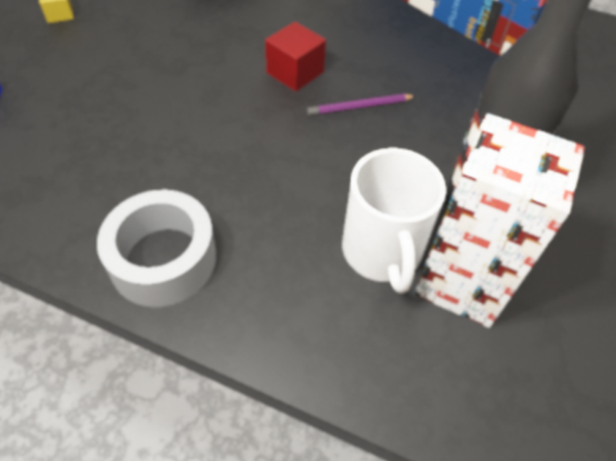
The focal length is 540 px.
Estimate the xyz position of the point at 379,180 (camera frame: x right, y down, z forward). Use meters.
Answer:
(0.074, -0.052, 0.553)

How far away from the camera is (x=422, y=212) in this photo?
0.557m

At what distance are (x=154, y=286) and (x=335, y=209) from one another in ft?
0.711

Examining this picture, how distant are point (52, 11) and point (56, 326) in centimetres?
101.3

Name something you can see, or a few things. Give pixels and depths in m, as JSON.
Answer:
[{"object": "box", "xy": [499, 218], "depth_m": 0.413}, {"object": "block", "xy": [56, 3], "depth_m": 0.767}, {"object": "pencil", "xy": [357, 104], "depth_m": 0.697}]

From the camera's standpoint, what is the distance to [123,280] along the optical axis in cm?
50.1

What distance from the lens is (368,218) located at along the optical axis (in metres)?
0.487

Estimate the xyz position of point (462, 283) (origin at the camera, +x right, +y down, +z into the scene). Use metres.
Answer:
(0.142, 0.048, 0.501)

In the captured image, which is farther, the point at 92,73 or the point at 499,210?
the point at 92,73

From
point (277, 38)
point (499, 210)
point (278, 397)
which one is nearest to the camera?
point (499, 210)

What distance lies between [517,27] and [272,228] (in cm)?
45.4

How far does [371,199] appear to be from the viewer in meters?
0.578

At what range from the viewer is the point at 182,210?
0.550m

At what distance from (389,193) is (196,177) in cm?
22.6

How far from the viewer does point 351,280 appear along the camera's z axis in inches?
22.09

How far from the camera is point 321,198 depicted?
24.37 inches

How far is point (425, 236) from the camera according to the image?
513 mm
